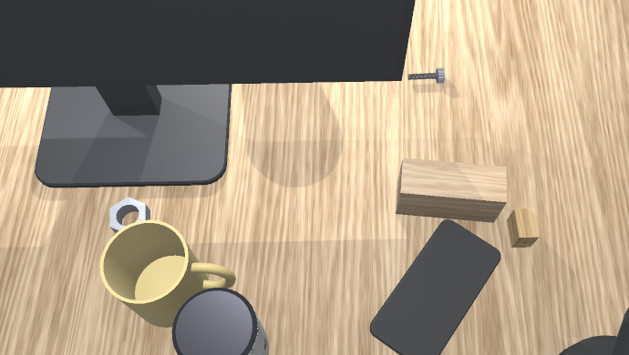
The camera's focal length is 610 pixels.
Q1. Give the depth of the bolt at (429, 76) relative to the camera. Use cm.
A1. ~75.2 cm.

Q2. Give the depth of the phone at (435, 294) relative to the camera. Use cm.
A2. ~63.7 cm.

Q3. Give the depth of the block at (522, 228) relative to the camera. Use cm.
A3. ~64.1 cm.

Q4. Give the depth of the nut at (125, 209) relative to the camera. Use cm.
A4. ~68.8 cm.

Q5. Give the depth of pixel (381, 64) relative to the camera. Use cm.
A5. ~63.4 cm.

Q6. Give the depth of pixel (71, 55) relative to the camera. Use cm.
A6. ~62.0 cm.

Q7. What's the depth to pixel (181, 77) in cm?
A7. ~65.5 cm.

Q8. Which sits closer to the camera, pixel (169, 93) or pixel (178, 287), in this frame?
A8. Pixel (178, 287).

